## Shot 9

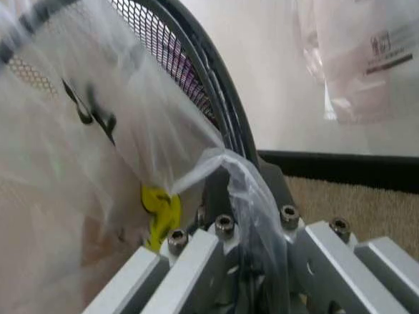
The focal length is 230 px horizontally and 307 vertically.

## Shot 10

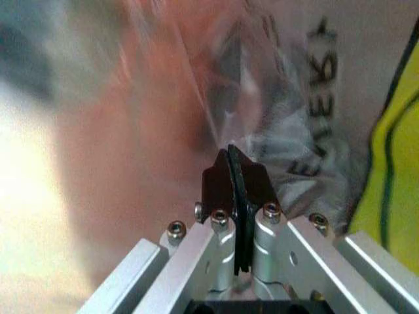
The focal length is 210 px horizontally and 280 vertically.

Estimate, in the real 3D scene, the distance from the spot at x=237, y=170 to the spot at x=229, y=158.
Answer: 0.012 m
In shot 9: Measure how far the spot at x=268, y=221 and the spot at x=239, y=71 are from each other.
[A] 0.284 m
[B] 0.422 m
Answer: B
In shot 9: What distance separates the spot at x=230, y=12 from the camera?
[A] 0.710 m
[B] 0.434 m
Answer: B
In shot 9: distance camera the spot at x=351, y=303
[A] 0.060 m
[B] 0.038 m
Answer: A
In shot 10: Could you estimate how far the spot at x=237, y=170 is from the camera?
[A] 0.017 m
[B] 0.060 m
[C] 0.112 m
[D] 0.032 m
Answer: C
